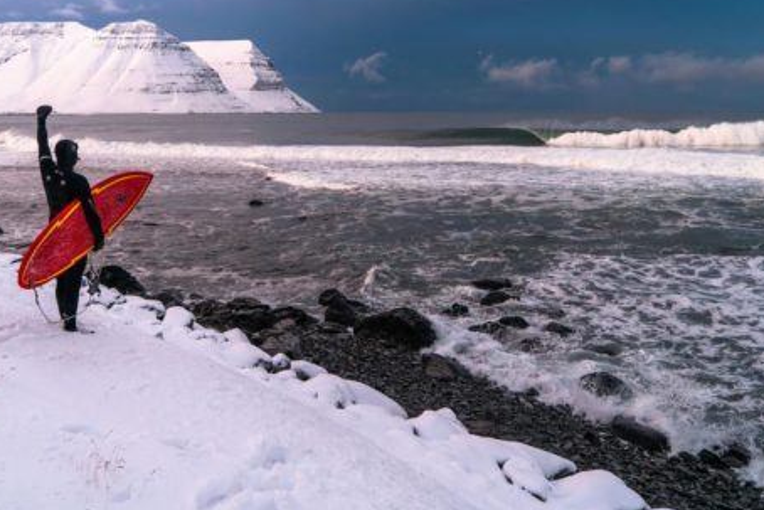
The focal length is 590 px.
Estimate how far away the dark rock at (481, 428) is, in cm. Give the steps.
Edge pixels: (462, 423), (495, 428)
Actual size ~ 35.1 cm
Size in pixels = sqrt((495 - 462)**2 + (428 - 423)**2) = 33 px
Distance = focal length * actual size / size in pixels = 590 * 35.1 / 33 = 627.5 cm
